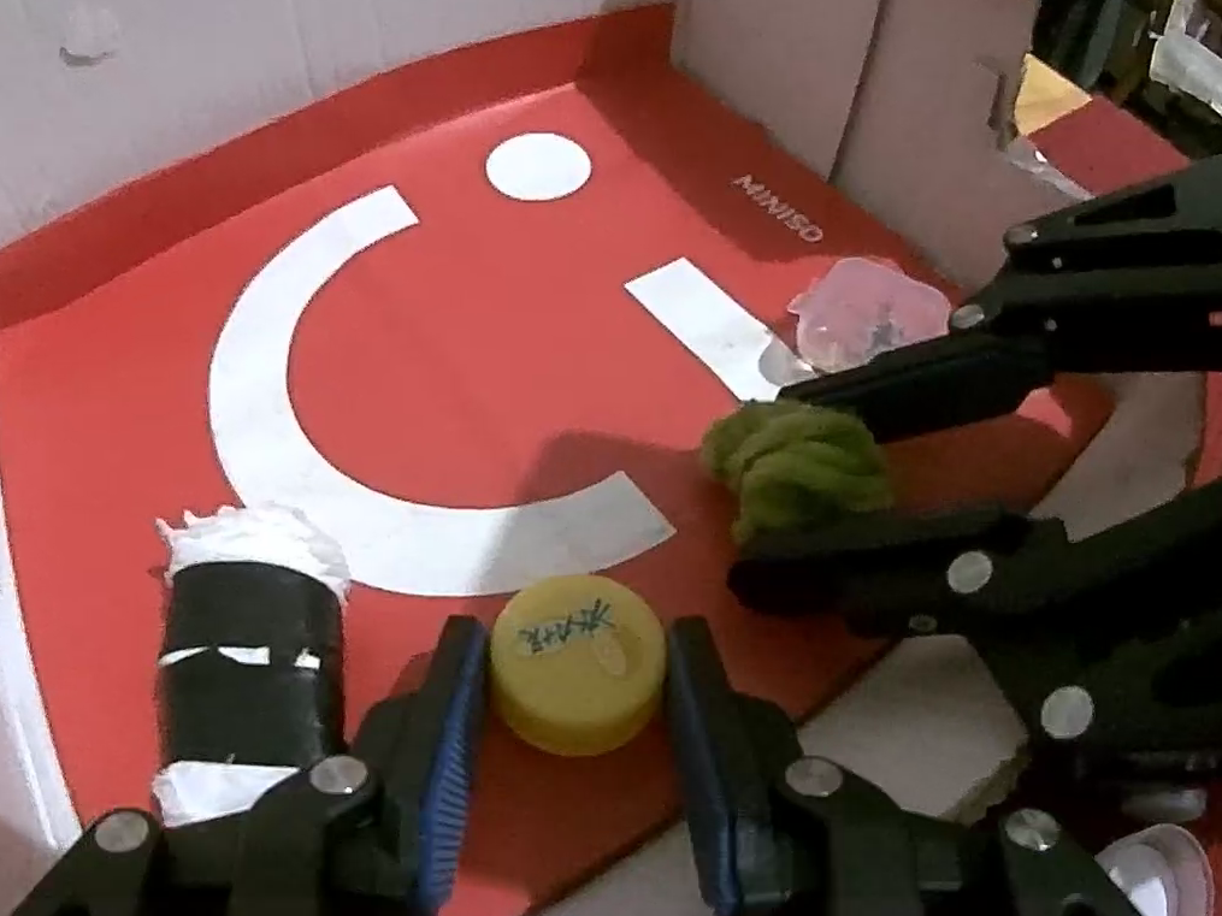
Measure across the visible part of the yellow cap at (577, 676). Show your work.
Real span ≈ 3.0 cm
Edge pixels: (577, 575), (577, 757)
Span in pixels = 757 - 575 = 182 px
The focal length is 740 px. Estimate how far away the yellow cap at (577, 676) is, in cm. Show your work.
Distance = focal length * real span / span in pixels = 740 * 3.0 / 182 = 12.2 cm
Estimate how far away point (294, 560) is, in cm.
12.1
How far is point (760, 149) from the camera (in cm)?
22.6
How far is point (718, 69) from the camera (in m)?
0.233
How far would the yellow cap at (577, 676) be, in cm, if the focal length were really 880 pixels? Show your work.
Distance = focal length * real span / span in pixels = 880 * 3.0 / 182 = 14.5 cm
